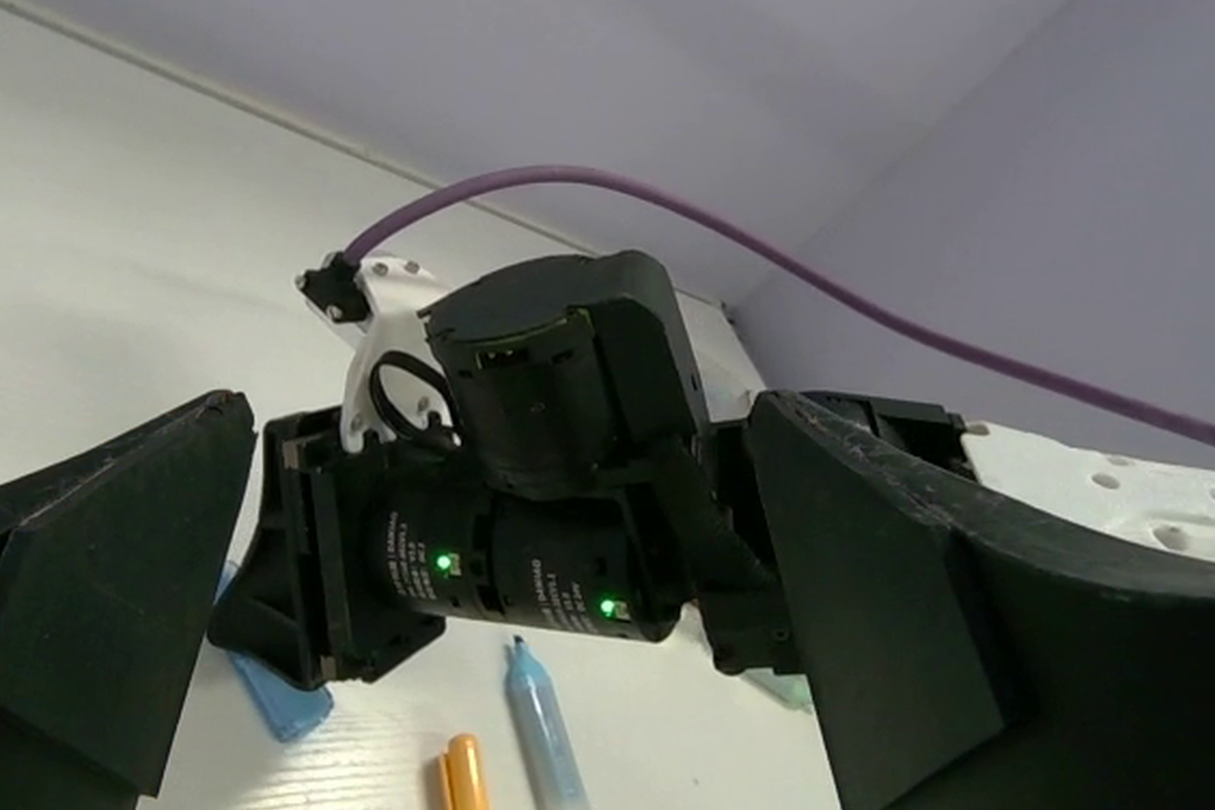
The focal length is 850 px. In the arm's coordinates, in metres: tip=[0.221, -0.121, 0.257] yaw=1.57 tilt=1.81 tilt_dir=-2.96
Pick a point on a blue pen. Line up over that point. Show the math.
Blue pen: at (552, 759)
Where the gripper would land: below the image
Gap right in the image ~ 0.197 m
Gap up in the image ~ 0.103 m
Image right, in the arm's axes = (cos(yaw), sin(yaw)) = (cos(1.57), sin(1.57)) = (0.001, 1.000)
Image up, in the arm's axes = (-sin(yaw), cos(yaw)) = (-1.000, 0.001)
Move = gap right * image right + gap up * image up = 0.197 * (0.001, 1.000) + 0.103 * (-1.000, 0.001) = (-0.103, 0.197) m
Target = tip + move = (0.221, -0.121) + (-0.103, 0.197) = (0.118, 0.076) m
Length of the move = sqrt((-0.103)**2 + 0.197**2) = 0.222 m
Already lined up (within 0.02 m)? 0.222 >= 0.02, so no
